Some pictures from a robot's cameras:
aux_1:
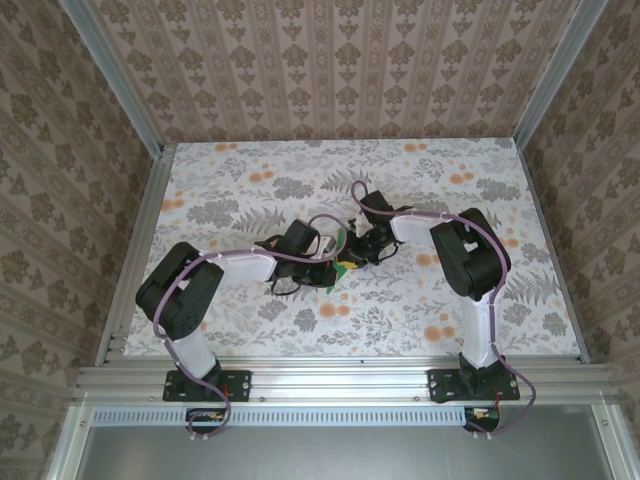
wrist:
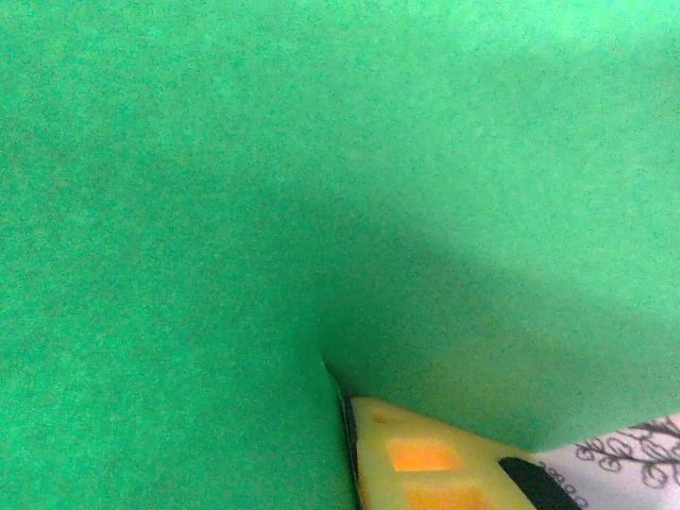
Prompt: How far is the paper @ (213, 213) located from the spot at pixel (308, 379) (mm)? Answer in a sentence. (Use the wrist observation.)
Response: My estimate is 32 millimeters.

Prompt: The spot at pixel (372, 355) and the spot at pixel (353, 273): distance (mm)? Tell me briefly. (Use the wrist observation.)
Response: approx 17 millimeters

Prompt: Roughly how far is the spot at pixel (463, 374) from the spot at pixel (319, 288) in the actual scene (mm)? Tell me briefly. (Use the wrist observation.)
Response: Straight line: 26 millimeters.

